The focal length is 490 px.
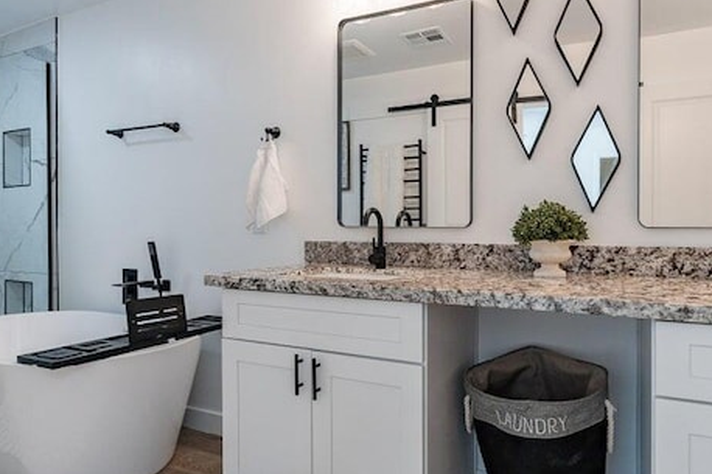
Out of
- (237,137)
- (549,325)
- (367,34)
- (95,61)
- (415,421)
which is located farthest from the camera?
(95,61)

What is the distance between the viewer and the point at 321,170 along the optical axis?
2.23 meters

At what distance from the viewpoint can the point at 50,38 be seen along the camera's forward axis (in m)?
3.25

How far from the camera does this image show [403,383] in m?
1.36

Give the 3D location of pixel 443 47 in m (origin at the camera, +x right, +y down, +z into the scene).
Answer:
(0.35, -0.74, 1.90)

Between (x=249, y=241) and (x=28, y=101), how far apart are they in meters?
2.01

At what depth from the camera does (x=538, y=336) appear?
1.72 m

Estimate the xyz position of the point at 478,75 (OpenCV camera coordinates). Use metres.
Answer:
(0.47, -0.62, 1.84)

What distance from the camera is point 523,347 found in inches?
68.1

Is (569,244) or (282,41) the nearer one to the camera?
(569,244)

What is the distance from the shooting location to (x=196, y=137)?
262cm

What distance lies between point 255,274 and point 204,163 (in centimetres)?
106

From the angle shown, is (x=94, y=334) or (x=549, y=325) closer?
(x=549, y=325)

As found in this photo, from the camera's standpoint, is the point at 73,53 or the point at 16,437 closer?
the point at 16,437

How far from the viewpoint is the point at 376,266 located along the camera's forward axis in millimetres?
1965

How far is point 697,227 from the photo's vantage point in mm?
1456

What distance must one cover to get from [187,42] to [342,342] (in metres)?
1.96

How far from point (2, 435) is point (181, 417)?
617mm

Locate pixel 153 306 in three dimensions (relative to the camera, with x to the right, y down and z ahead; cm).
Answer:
(-81, 29, 208)

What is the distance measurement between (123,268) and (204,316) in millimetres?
688

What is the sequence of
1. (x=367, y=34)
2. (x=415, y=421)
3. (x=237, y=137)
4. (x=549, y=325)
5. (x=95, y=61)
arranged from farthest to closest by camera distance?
1. (x=95, y=61)
2. (x=237, y=137)
3. (x=367, y=34)
4. (x=549, y=325)
5. (x=415, y=421)

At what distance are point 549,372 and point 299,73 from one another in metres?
1.67

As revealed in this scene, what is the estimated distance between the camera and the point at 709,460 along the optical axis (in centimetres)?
97
